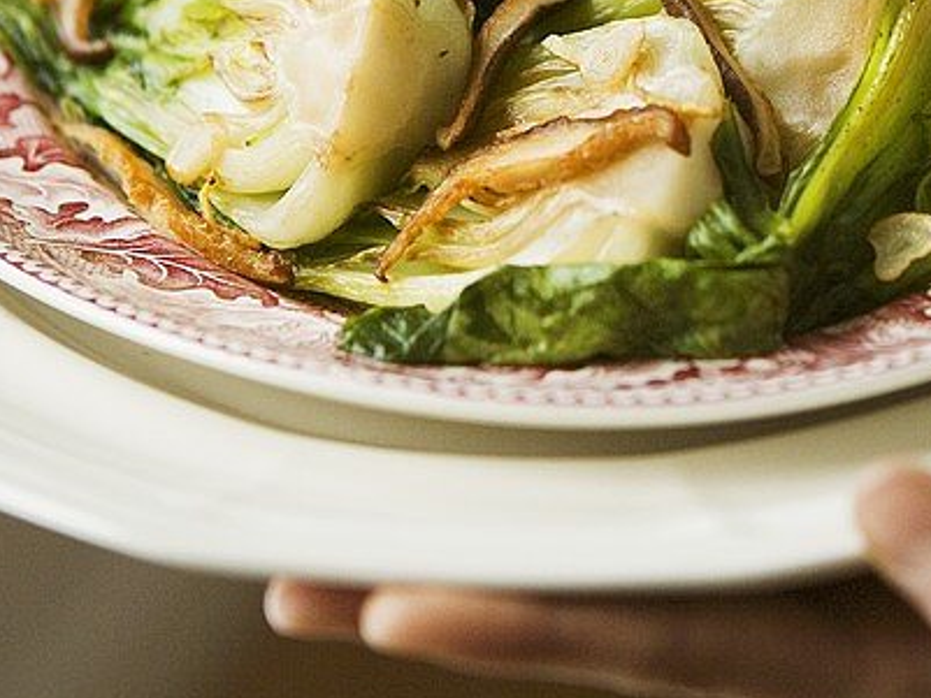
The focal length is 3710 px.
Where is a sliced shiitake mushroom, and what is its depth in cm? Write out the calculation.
Position in the image: (537, 163)
Opposite edges: (377, 263), (676, 112)
Size in the image = √((676 - 377)² + (263 - 112)²) = 335 px
Actual size ≈ 4.6 cm
Depth = focal length × actual size / size in the image = 3710 × 4.6 / 335 = 50.9 cm
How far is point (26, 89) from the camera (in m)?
0.57
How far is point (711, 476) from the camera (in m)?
0.48
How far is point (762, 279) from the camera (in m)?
0.49
